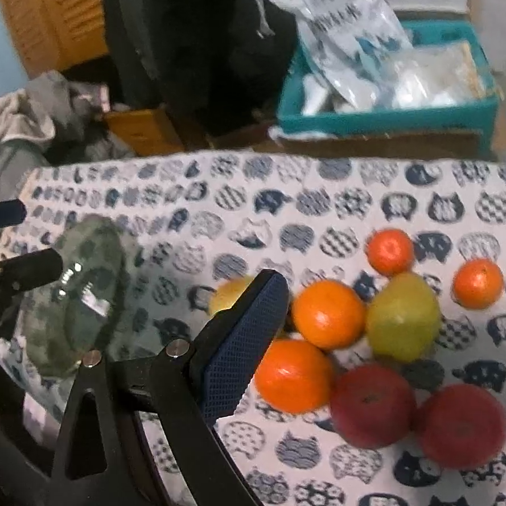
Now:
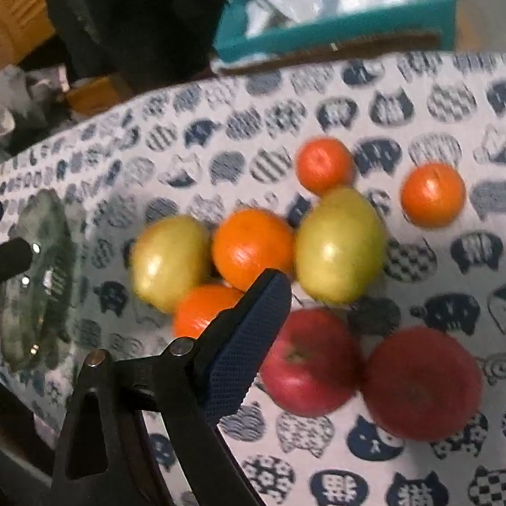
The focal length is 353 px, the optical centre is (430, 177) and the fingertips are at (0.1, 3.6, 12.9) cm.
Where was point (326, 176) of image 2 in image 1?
[396, 262]
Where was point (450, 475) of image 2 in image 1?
[476, 499]
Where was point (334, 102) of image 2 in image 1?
[397, 196]
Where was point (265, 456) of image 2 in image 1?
[318, 481]
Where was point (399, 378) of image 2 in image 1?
[451, 419]
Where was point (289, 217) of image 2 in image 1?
[355, 289]
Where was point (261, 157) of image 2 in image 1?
[329, 234]
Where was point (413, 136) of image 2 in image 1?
[462, 233]
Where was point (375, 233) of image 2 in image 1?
[435, 311]
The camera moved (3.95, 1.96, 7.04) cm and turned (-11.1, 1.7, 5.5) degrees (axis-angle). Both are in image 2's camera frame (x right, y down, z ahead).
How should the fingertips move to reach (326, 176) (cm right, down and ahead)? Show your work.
Same point in image 1: (396, 262)
Lens distortion: small
With the camera's turn undone = (396, 262) rotated by (11.1, -1.7, -5.5) degrees = (391, 196)
Shift in x = 391 - 326 = 65 px
Pixels from centre = 391 - 430 = -39 px
Depth = (focal length · move right - pixels from centre · move ahead) / shift = (353 · 3.95 - (-39) · 7.04) / 65 = (1394.35 - (-274.56)) / 65 = 1668.91 / 65 = 25.7 cm
Right of the camera ≈ -7.8 cm
Down from the camera ≈ -0.1 cm
Offset = (right, down, depth) - fingertips = (-7.8, -0.1, 25.7) - (0.1, 3.6, 12.9) = (-7.9, -3.7, 12.8) cm
Between the fingers? no
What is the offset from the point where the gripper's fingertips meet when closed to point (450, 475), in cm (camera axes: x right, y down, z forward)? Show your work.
Same point in image 1: (476, 499)
Lens distortion: too large to triangulate
Depth ≈ 16.4 cm
Right of the camera ≈ 1.3 cm
Down from the camera ≈ 19.0 cm
Offset = (right, down, depth) - fingertips = (1.3, 19.0, 16.4) - (0.1, 3.6, 12.9) = (1.2, 15.4, 3.5) cm
Between the fingers? no
